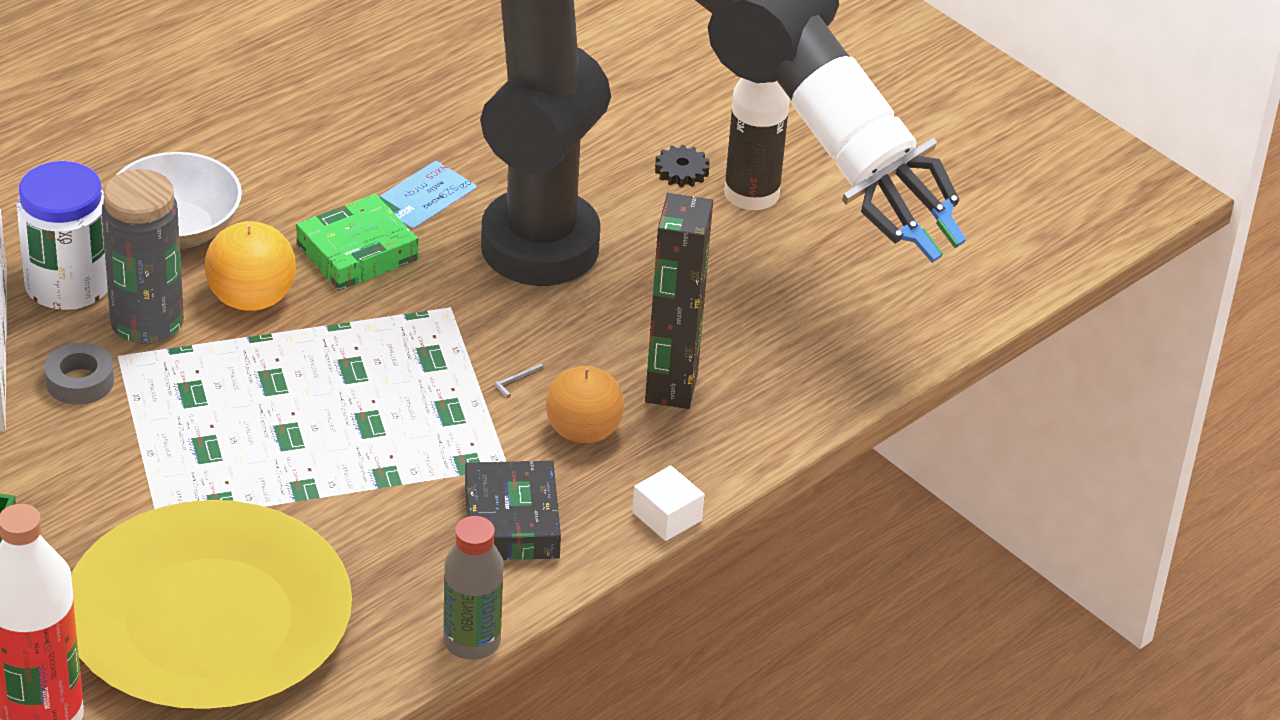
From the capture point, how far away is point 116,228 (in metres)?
2.72

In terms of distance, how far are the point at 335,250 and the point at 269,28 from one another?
374mm

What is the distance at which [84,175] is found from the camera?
9.155ft

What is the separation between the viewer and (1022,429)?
11.257ft

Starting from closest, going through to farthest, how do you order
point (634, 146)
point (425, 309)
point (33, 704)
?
point (33, 704) < point (425, 309) < point (634, 146)

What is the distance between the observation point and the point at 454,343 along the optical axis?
9.276ft

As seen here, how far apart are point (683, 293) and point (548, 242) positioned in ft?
0.75

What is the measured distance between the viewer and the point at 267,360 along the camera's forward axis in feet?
9.18

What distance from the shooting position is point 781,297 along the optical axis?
289.7cm

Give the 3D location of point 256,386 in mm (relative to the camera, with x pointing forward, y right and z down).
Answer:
(2773, -331, 23)

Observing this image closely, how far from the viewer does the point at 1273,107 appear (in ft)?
9.72

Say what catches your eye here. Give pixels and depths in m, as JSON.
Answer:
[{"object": "box", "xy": [357, 242], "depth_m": 2.882}]

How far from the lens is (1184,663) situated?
11.257 ft

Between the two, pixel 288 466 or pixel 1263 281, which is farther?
pixel 1263 281

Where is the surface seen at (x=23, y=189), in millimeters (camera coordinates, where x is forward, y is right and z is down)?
(2772, -532, -147)

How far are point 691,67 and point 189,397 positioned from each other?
664mm

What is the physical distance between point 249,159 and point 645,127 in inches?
14.87

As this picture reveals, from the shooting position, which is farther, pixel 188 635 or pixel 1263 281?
pixel 1263 281
